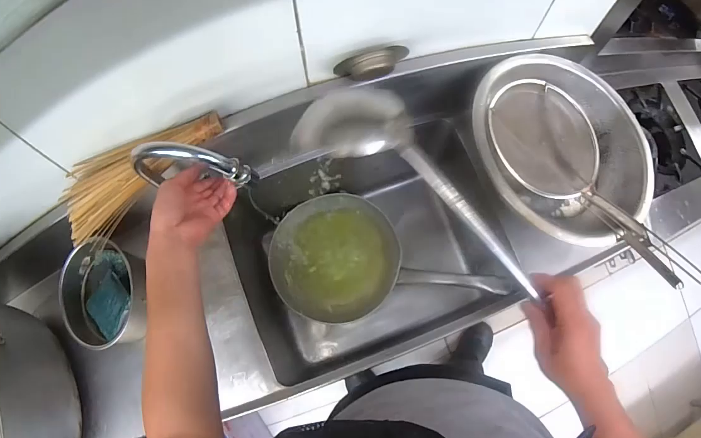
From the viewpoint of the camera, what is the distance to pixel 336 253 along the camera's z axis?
33.98 inches

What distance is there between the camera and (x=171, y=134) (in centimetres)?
49.8

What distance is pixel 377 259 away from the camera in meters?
0.857

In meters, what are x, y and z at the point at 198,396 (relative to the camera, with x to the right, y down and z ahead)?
(-0.162, 0.173, 0.347)

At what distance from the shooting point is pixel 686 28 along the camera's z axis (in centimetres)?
79.3

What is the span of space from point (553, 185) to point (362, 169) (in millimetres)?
454

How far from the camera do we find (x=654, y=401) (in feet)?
3.894

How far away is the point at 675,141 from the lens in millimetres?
768

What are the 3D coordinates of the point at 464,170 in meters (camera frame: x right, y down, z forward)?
(0.218, -0.096, 0.730)

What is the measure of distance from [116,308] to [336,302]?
483 mm

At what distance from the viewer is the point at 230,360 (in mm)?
588

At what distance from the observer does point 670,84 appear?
0.816 metres

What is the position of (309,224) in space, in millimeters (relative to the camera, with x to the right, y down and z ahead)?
(-90, 12, 856)

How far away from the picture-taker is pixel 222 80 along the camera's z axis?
52.4cm
